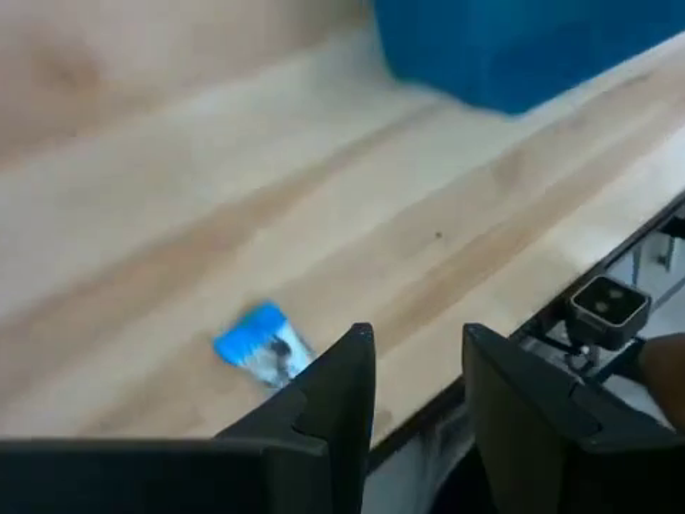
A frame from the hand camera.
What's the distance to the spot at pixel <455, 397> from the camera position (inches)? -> 13 in
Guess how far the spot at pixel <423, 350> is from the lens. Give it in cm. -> 30 cm
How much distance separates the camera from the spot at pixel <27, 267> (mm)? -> 169 mm
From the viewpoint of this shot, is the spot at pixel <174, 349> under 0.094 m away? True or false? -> false
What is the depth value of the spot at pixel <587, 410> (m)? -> 0.06 m
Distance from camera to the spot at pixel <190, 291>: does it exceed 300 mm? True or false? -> false
